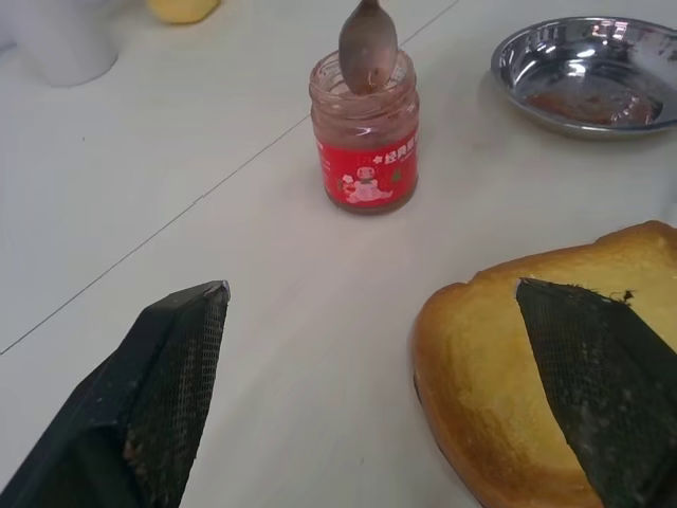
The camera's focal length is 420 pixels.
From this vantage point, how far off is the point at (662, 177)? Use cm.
Around 24.0 cm
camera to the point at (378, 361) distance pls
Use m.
Around 0.194 m
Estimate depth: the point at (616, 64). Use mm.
Around 302 mm
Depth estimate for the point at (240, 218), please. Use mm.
Around 263 mm
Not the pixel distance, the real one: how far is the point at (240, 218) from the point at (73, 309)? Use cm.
Around 10.9 cm
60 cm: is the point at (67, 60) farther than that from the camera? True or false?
False
